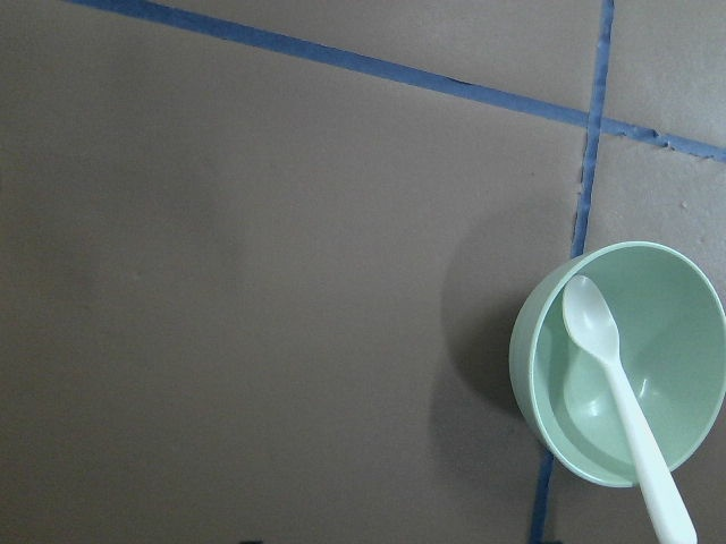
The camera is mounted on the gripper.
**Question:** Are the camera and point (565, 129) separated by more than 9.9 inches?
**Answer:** Yes

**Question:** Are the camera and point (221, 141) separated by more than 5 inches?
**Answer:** Yes

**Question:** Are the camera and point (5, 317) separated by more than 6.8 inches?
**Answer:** Yes

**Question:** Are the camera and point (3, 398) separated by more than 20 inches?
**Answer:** No

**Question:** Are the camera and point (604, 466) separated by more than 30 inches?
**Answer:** No

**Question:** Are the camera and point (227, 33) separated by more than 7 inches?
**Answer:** Yes

